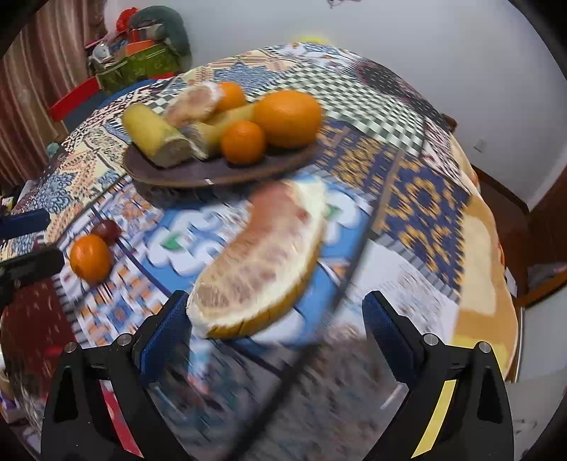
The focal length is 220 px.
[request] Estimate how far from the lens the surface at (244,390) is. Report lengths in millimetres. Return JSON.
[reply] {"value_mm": 87}
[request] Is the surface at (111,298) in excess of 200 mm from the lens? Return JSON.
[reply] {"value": false}
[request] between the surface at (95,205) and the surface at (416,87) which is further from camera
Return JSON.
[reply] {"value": "surface at (416,87)"}
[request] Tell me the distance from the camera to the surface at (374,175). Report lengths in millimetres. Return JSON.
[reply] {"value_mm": 177}
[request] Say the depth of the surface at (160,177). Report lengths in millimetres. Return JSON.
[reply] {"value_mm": 154}
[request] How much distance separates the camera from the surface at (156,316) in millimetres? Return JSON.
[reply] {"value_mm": 79}
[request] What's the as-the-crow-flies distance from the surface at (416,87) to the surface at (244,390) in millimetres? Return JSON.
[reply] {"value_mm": 1501}
